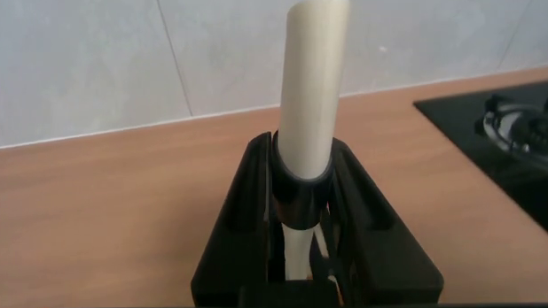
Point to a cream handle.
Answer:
(313, 75)

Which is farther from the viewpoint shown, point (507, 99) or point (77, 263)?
point (507, 99)

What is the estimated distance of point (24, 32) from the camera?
0.51 meters

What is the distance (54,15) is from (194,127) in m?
0.31

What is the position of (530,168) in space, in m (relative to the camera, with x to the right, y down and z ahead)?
(0.471, 0.027, 0.519)

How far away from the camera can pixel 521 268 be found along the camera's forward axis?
380mm

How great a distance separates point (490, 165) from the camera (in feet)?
1.71

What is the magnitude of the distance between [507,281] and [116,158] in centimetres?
65.7

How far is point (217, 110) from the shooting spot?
0.70 metres

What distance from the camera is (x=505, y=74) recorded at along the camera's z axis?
0.82 metres

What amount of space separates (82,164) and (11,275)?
0.718ft

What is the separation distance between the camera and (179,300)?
0.35 metres

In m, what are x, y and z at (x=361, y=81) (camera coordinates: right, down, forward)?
(0.220, -0.183, 0.729)

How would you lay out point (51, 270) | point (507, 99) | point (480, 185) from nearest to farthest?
1. point (51, 270)
2. point (480, 185)
3. point (507, 99)

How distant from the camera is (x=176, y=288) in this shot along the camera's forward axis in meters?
0.36

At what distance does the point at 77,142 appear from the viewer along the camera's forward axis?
597mm

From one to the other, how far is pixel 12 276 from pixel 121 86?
15.17 inches

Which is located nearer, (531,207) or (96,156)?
(531,207)
